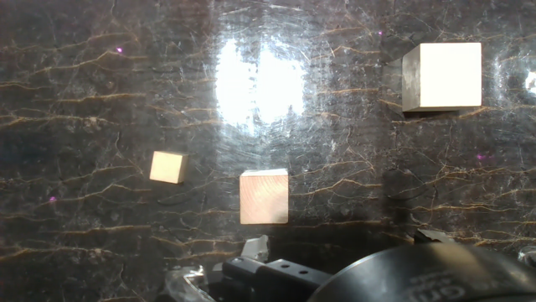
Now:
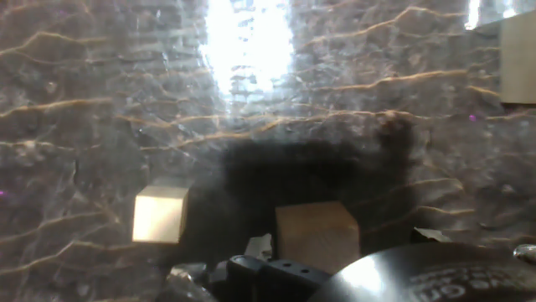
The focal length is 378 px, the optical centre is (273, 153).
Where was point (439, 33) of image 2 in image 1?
[358, 63]
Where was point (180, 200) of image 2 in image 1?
[181, 156]
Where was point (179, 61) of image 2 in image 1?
[189, 73]
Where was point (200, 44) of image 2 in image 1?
[203, 64]
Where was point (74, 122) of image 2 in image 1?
[121, 107]
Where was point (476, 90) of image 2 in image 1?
[384, 102]
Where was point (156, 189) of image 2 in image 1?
[167, 151]
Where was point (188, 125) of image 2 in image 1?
[191, 113]
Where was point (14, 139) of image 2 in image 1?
[84, 116]
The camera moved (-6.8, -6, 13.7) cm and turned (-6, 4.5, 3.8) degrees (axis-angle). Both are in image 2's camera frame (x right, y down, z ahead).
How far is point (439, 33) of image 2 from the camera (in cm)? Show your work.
Same point in image 1: (358, 63)
Lens distortion: small
With the camera's turn undone = (358, 63) rotated by (6, -4.5, -3.8) degrees = (322, 17)
Parallax in x = 322 - 439 = -117 px
Pixels from centre = 322 - 273 = 49 px
Depth = (focal length · move right - pixels from centre · move ahead) / parallax = (378 · (-6.8) - 49 · 13.7) / (-117) = (-2570.4 - 671.3) / (-117) = -3241.7 / (-117) = 27.7 cm
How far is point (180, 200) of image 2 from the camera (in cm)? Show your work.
Same point in image 1: (181, 156)
Lens distortion: small
With the camera's turn undone = (181, 156) rotated by (6, -4.5, -3.8) degrees = (148, 123)
Parallax in y = 123 - 200 = -77 px
Pixels from centre = 123 - 153 = -30 px
Depth = (focal length · move down - pixels from centre · move ahead) / parallax = (378 · (-6) - (-30) · 13.7) / (-77) = (-2268 - (-411)) / (-77) = -1857 / (-77) = 24.1 cm
